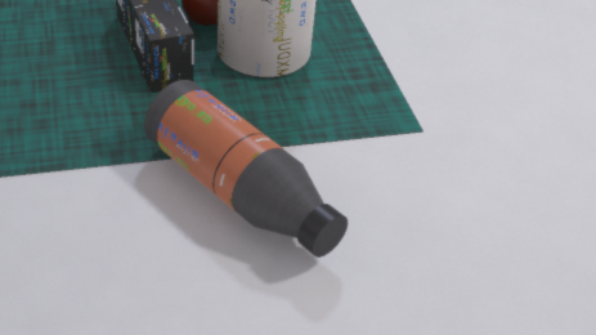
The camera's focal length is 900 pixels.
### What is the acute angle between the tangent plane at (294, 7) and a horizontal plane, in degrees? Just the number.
90

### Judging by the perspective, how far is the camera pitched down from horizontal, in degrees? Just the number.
42

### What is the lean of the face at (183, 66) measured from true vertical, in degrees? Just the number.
0

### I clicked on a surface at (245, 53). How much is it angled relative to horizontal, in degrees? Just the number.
90

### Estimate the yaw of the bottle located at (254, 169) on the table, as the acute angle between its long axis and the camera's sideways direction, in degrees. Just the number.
46

